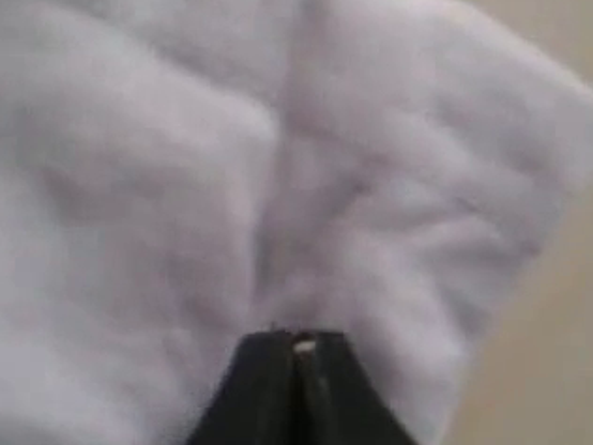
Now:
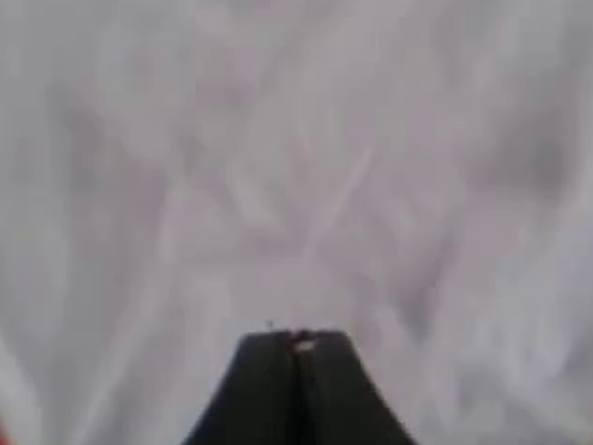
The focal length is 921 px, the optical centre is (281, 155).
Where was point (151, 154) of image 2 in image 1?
out of view
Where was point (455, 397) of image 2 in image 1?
out of view
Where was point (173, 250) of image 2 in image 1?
out of view
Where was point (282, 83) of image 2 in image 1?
out of view
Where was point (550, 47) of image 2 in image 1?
out of view
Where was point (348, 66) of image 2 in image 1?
out of view
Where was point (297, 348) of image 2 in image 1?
on the gripper
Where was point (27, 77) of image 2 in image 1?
out of view
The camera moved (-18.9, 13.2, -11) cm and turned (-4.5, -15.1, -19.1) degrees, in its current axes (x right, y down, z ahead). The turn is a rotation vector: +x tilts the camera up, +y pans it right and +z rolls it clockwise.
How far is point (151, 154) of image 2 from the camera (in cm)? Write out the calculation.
Same point in image 1: out of view, so can't triangulate
Estimated depth ≈ 23.7 cm
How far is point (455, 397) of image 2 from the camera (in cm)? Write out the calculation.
Same point in image 1: out of view, so can't triangulate
Estimated depth ≈ 26.7 cm
